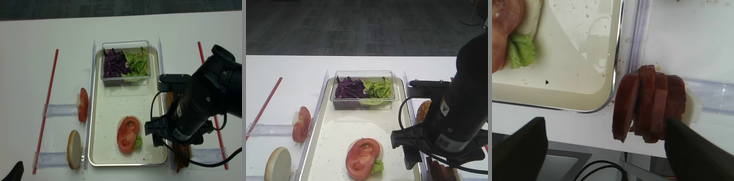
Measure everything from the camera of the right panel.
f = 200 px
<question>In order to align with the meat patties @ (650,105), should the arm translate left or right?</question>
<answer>Hmm, right.</answer>
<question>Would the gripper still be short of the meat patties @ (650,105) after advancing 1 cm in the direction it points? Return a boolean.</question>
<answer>true</answer>
